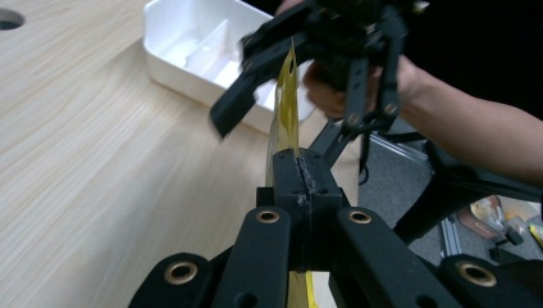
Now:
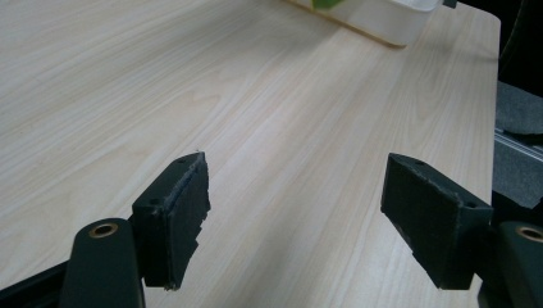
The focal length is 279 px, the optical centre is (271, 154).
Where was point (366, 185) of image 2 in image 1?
out of view
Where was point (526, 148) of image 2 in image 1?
[393, 145]
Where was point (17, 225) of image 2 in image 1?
out of view
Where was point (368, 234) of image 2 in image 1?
out of view
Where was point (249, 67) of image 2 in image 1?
[140, 197]
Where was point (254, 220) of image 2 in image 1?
out of view
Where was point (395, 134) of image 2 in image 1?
hidden
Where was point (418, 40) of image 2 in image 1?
[299, 125]
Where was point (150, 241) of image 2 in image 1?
on the gripper
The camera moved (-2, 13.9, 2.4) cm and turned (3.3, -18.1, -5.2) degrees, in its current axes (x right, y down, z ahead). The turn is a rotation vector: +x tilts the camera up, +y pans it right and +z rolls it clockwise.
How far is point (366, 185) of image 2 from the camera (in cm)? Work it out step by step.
In image 1: out of view, so can't triangulate
Depth: about 21.1 cm
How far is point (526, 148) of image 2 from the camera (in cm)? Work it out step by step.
In image 1: (393, 145)
Lens distortion: small
With the camera's turn undone = (393, 145) rotated by (-3.3, 18.1, 5.2) degrees = (519, 179)
Disparity in y = 179 - 148 = 31 px
Pixels from centre = 179 - 154 = 25 px
Depth = (focal length * move down - pixels from centre * move ahead) / disparity = (279 * 13.9 - 25 * 2.4) / 31 = (3878.1 - 60) / 31 = 3818.1 / 31 = 123.2 cm
